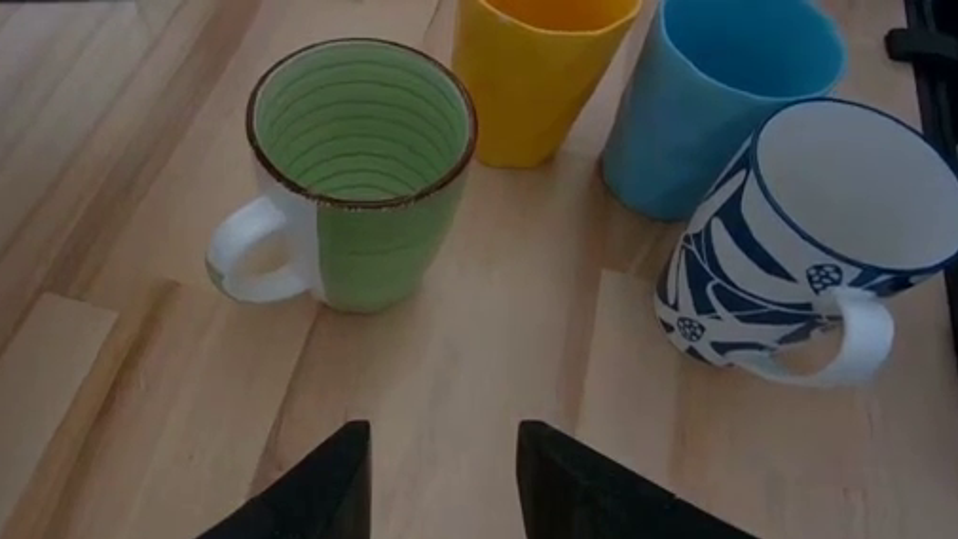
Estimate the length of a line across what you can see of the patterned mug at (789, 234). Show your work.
Physical span ≈ 7.3 cm
Edges: (718, 182), (879, 299)
Span in pixels = √((879 − 718)² + (299 − 182)²) = 199 px
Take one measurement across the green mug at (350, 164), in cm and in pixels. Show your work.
Physical span ≈ 11.0 cm
Edges: (315, 296), (383, 41)
Span in pixels = √((383 − 315)² + (296 − 41)²) = 264 px
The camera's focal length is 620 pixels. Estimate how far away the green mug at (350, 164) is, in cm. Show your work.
Depth = focal length × physical span / span in pixels = 620 × 11.0 / 264 = 25.8 cm
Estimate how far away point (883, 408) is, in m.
0.314
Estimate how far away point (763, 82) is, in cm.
31.8
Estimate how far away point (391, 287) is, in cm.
27.7
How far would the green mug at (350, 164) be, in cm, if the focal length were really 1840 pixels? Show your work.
Depth = focal length × physical span / span in pixels = 1840 × 11.0 / 264 = 76.7 cm
